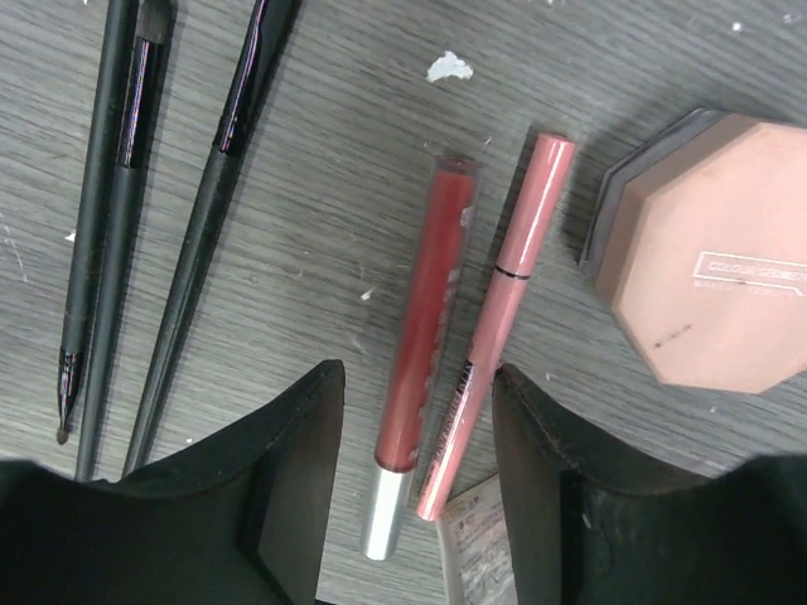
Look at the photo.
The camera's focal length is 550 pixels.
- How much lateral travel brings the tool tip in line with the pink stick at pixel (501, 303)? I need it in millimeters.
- Just about 23 millimeters right.
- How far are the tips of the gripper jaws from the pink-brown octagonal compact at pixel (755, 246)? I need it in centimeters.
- The gap is 8.8 centimeters.
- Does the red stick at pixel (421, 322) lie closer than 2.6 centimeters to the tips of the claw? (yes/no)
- Yes.
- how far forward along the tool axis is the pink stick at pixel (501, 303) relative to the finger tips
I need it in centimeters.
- 1.4 centimeters in the pointing direction.
